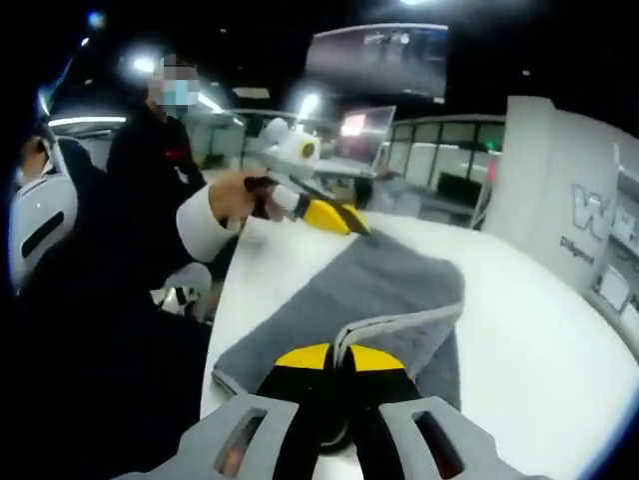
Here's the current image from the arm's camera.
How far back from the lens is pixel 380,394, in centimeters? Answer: About 6.3 cm.
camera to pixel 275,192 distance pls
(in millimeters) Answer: About 244 mm.
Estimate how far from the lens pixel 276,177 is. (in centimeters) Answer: About 26.2 cm.
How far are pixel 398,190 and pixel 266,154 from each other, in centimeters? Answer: About 218.5 cm.
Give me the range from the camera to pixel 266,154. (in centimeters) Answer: About 26.7 cm.
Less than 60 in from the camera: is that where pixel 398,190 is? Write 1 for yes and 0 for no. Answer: 0
